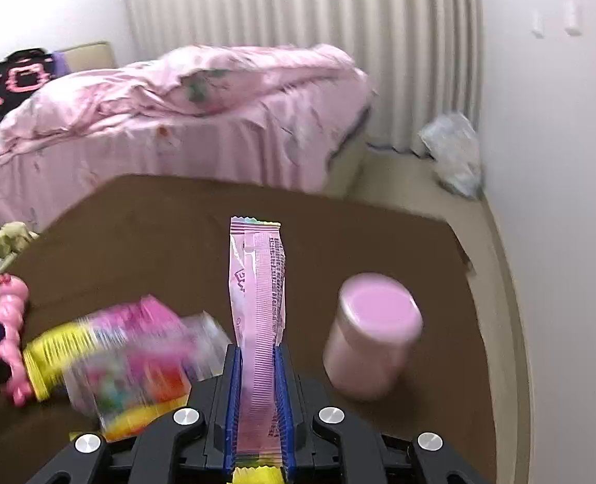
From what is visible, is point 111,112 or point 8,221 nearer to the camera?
point 111,112

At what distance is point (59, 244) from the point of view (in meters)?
0.32

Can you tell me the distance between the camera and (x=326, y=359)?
224 mm

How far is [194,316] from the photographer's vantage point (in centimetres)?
25.5

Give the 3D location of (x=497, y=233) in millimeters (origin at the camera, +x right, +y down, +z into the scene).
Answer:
(871, -60, 1207)

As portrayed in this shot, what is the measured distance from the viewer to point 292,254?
338 mm

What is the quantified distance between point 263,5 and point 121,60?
1332 millimetres

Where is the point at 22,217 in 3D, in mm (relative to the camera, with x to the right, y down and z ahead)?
(-1126, -141, 967)

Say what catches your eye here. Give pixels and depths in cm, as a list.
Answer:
- pink bed (172, 124): 54.4 cm
- pink wrapper (255, 285): 13.3 cm
- brown table (162, 217): 38.6 cm

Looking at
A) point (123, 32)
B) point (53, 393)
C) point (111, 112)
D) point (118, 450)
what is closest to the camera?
point (118, 450)

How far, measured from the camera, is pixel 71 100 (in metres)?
0.59

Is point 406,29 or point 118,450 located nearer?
point 118,450

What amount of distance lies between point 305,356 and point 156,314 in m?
0.13

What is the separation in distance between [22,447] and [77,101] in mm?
772

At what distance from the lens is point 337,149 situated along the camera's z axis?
105.8 cm

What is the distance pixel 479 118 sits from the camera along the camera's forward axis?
170.8 cm

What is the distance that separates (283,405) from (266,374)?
0.03 meters

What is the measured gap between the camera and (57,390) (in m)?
0.17
